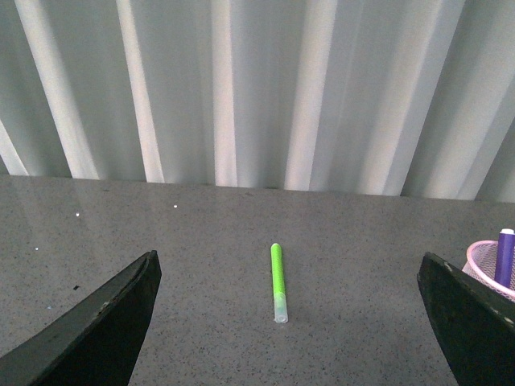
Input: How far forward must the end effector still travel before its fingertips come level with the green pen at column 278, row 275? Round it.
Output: 0.25 meters
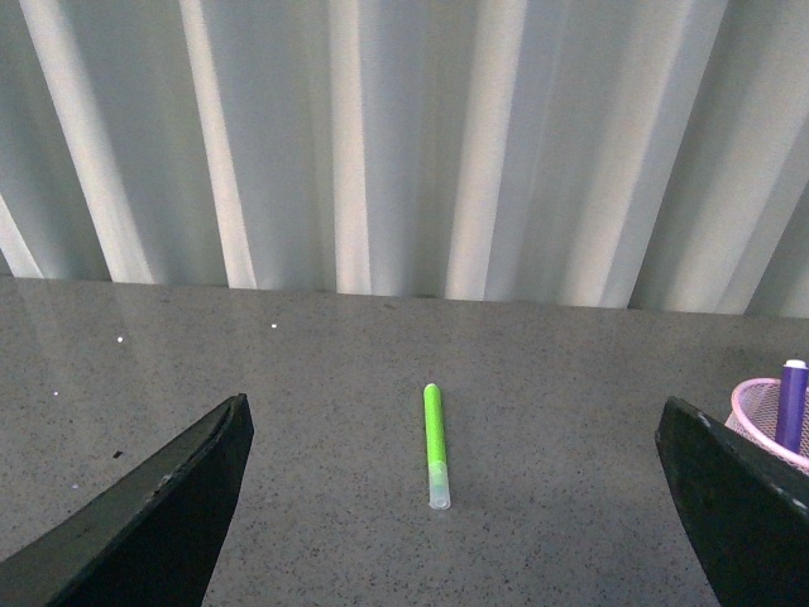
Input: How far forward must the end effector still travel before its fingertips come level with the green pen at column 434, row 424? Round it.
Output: 0.27 meters
